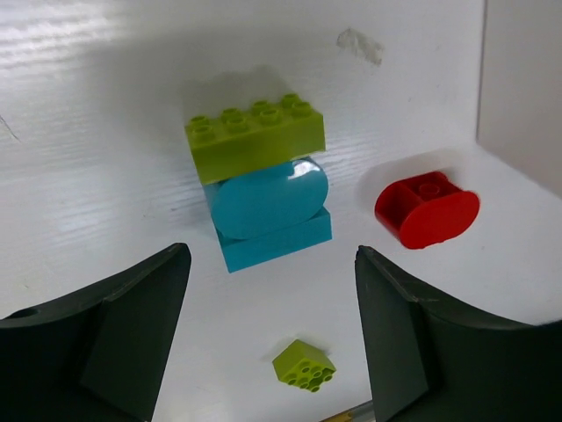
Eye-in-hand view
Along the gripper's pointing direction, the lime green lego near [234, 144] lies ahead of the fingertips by 1.6 inches.
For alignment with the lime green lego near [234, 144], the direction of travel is left.
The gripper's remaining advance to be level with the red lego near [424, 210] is 2.3 inches.
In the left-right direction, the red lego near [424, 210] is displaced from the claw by 3.8 inches to the right.
